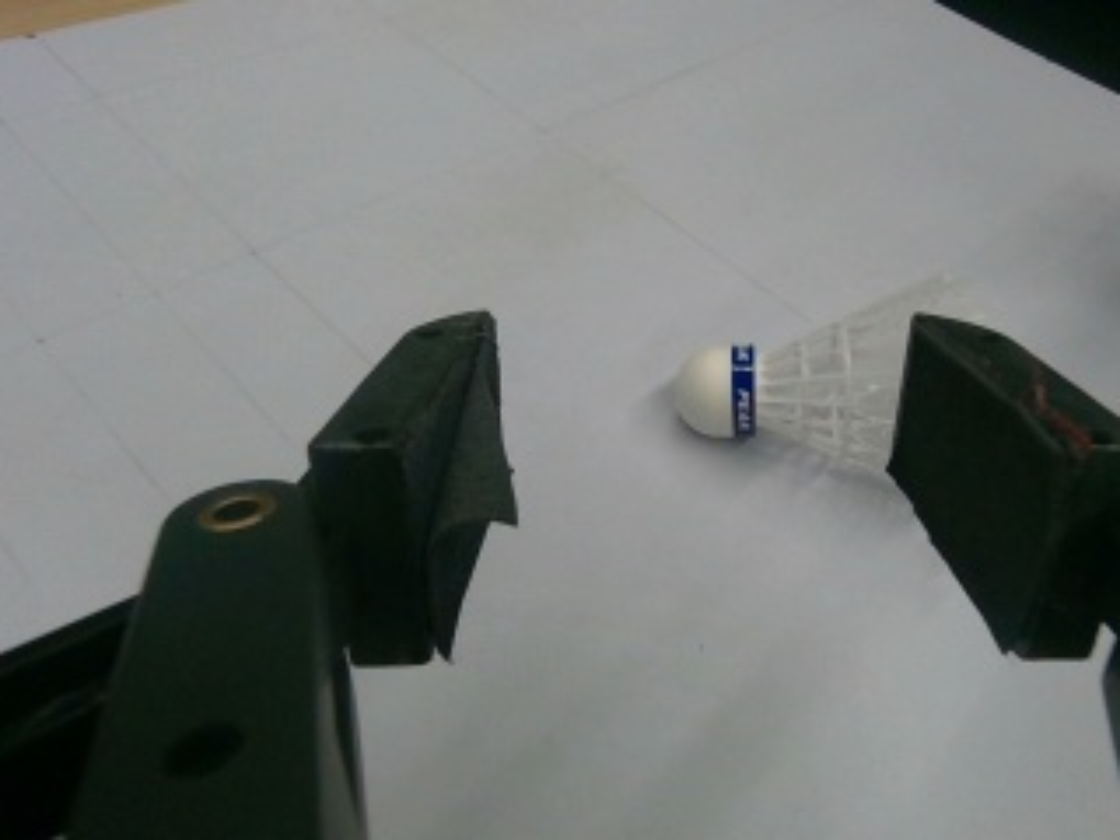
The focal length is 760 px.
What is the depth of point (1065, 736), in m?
0.18
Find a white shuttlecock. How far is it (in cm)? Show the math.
Location: (813, 393)
Opposite edges: (816, 330), (858, 463)
Apparent size = √((858 - 816)² + (463 - 330)²) = 139 px
Real size ≈ 3.7 cm
Distance = focal length × real size / apparent size = 760 × 3.7 / 139 = 20.2 cm
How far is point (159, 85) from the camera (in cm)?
27.8
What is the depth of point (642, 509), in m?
0.20
